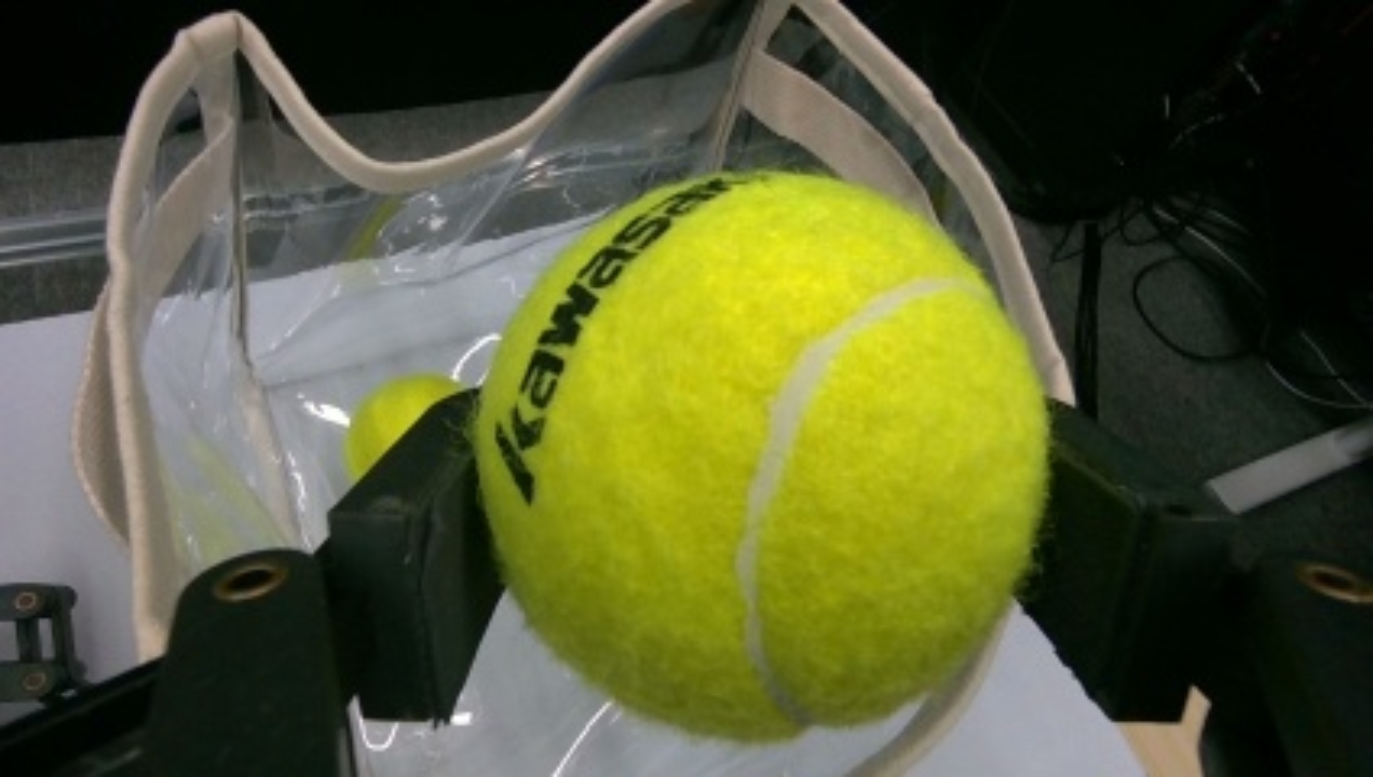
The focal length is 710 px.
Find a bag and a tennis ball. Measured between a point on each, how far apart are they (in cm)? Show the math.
Bag: pixel (241, 299), depth ≈ 29.8 cm
Tennis ball: pixel (386, 412), depth ≈ 29.8 cm
Gap in the image plane ≈ 7.9 cm
Depth gap = 29.8 - 29.8 = 0.0 cm
Straight-line distance = √(gap in the image plane² + depth gap²) = √(7.9² + 0.0²) = 7.9 cm
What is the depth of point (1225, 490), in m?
1.203
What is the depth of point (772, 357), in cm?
6.2
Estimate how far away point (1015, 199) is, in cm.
150.0
